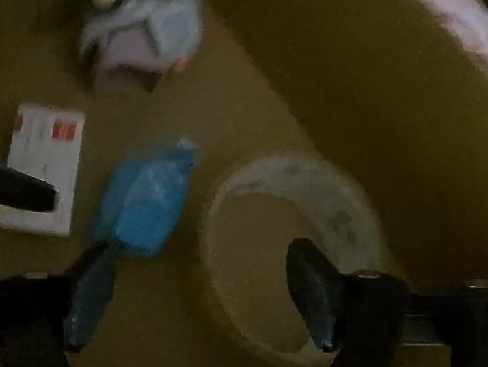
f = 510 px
The width of the blue packet is 33 mm.
Measured end to end, the blue packet is approximately 46 mm.
Looking through the camera, the blue packet is about 205 mm away.
